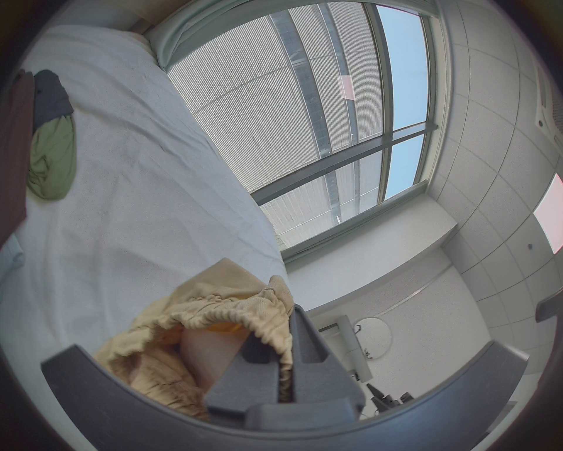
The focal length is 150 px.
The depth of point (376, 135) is one hundred thirty-eight centimetres.
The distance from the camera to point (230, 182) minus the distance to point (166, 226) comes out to sixty-three centimetres.
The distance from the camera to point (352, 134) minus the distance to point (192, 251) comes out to ninety-five centimetres.
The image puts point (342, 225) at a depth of one hundred ninety-nine centimetres.
